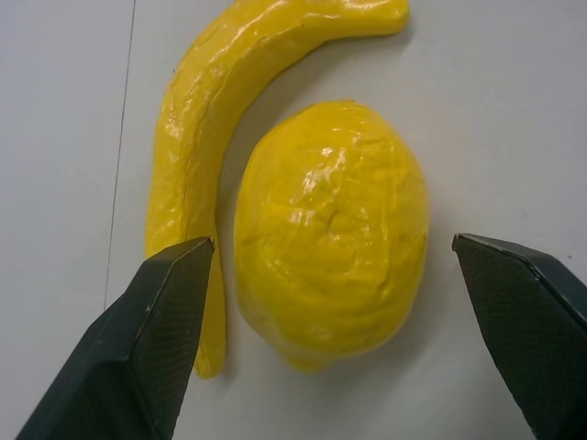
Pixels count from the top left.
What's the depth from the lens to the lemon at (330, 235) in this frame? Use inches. 3.0 inches
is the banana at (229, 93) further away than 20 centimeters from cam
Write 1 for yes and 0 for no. 0
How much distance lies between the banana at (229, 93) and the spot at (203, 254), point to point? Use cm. 6.7 centimeters
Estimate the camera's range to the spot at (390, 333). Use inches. 3.2 inches
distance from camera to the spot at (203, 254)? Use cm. 8.5 centimeters
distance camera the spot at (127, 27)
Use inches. 7.9 inches
